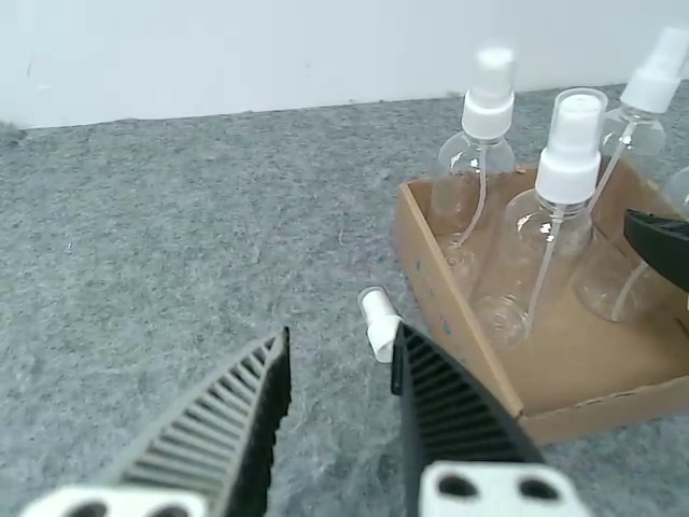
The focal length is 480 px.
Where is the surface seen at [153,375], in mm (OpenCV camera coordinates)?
(-119, 71, 305)

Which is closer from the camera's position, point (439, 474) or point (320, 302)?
point (439, 474)

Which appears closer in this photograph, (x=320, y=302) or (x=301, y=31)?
(x=320, y=302)

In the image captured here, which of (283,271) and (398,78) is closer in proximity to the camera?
(283,271)

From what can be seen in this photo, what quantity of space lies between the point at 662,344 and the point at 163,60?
0.49 metres

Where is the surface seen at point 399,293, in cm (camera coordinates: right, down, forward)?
(4.0, 2.2, 34.2)

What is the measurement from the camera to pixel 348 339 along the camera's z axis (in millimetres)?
316

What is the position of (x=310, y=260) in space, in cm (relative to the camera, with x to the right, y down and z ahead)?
(-2.5, -0.1, 36.5)

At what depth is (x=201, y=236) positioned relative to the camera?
1.250 feet

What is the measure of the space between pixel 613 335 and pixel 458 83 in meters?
0.34

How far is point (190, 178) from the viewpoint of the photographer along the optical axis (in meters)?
0.43

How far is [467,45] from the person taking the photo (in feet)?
1.69

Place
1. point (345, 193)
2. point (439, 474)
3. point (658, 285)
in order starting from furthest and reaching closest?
point (345, 193)
point (658, 285)
point (439, 474)

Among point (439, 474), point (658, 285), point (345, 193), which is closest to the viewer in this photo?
point (439, 474)

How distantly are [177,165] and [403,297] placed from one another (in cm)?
24.4

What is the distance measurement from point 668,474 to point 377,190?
0.28 metres

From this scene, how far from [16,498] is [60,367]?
0.08 meters

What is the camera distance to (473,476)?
0.08 meters

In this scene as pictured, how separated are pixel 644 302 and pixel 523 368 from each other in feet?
0.29

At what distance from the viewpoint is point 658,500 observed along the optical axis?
24.5 centimetres

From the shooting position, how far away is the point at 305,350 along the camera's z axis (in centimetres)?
31.0

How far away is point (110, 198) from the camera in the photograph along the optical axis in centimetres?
41.6

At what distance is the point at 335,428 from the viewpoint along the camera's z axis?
27.8 centimetres
